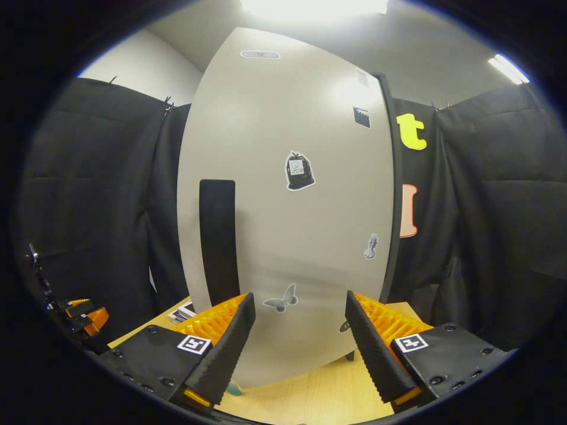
Input: Depth estimate for the surface at column 437, row 182, please.
Output: ~79.0 cm
Input: How far away from the viewer does the surface at column 436, row 309 sit?
Output: ~63.6 cm
Input: how far is the surface at column 436, row 309 from the surface at column 176, row 296 in real life
Output: ~142.7 cm
Input: Can you tell how far the surface at column 433, row 217 is from the camera?
Output: ~78.8 cm
Input: What's the depth to the surface at column 440, row 255?
Output: ~73.1 cm
Input: For this image, determine the depth of the surface at column 172, row 195.
Output: ~84.2 cm
Input: How far would I have to move to get from the surface at column 172, row 195 to the surface at column 440, row 255 in a straight line?
Output: ~145.7 cm
Input: Say how far the surface at column 433, row 217 is from the surface at column 437, row 182.
Output: ~23.5 cm
